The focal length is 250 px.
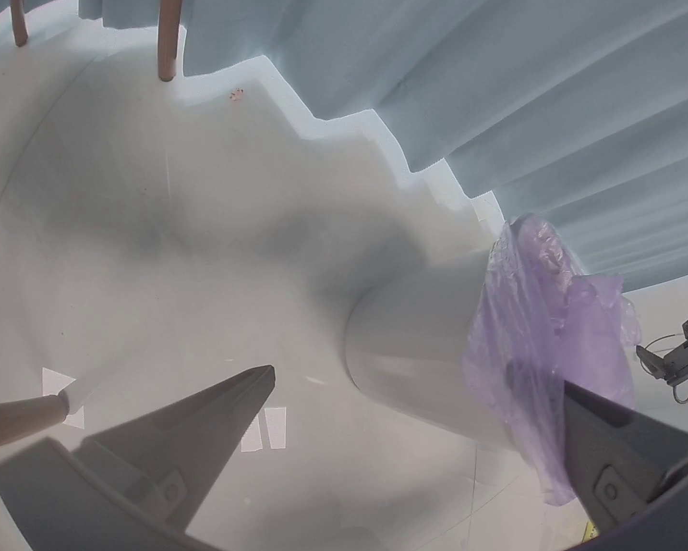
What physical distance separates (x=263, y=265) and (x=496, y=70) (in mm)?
418

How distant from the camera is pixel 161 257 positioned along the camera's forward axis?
0.247 metres

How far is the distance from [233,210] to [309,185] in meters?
0.116

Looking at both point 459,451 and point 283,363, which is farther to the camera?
point 459,451

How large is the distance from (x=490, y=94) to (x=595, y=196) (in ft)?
1.778

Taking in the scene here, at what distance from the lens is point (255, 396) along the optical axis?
3.48 inches

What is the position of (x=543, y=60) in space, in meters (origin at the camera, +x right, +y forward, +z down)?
(0.250, 0.181, -0.276)

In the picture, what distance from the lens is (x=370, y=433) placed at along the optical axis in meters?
0.331

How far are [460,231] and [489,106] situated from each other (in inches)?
11.37

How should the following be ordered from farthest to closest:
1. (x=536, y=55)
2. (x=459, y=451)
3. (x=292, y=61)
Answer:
1. (x=459, y=451)
2. (x=292, y=61)
3. (x=536, y=55)

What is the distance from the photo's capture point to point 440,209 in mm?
492

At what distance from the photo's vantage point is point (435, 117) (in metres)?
0.345

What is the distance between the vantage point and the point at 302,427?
11.38 inches

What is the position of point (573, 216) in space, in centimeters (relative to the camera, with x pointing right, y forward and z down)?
(69.2, 54.2, -16.5)

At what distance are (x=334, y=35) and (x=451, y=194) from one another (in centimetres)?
41.3

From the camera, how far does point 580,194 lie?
0.405m

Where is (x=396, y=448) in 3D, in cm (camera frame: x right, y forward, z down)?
(7.1, 34.4, 27.2)

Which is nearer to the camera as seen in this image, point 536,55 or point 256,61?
point 536,55

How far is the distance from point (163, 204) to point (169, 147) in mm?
78

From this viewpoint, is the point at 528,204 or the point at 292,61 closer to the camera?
the point at 292,61

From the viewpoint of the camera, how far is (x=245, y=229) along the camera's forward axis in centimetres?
29.9

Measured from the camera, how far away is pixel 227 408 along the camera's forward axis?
73mm

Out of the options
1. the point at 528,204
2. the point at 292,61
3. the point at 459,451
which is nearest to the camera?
the point at 292,61
